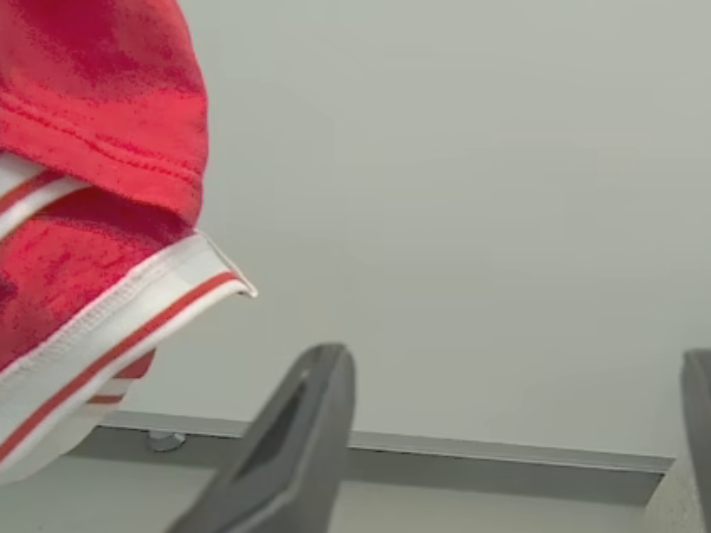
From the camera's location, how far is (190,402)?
81.8 cm

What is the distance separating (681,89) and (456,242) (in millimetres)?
213

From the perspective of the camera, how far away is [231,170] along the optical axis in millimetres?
705

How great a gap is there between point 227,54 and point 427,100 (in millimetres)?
155

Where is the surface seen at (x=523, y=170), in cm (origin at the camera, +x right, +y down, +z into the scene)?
(13.4, -7.7, 65.3)

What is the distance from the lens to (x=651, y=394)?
27.95 inches

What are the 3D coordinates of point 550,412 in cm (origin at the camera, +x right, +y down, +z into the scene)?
(18.2, 13.5, 74.0)

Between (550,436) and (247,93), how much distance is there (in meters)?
0.400

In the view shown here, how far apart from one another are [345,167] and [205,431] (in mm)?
314

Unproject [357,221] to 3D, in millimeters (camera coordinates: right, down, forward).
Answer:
(4, -37, 701)

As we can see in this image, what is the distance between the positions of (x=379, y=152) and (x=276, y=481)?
0.598 meters

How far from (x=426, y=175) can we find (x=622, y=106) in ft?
0.532

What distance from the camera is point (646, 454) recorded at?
2.421 feet

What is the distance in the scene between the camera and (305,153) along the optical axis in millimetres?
687

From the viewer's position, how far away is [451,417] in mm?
764

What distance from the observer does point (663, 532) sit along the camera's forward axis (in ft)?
1.297

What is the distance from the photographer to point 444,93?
0.642 m

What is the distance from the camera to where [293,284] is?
0.739m

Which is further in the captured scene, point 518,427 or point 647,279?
point 518,427
